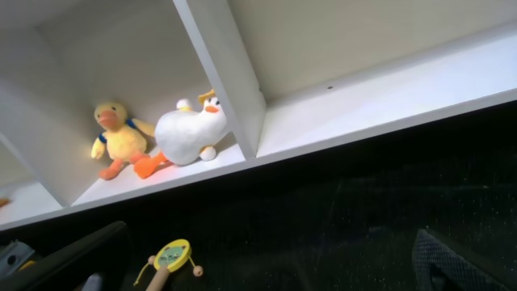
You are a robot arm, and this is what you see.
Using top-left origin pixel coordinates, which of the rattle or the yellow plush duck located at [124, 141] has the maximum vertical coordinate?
the rattle
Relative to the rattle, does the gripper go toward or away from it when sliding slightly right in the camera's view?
away from
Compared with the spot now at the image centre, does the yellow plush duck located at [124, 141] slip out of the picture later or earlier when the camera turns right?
earlier
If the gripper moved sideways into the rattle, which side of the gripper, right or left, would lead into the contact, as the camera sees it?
left
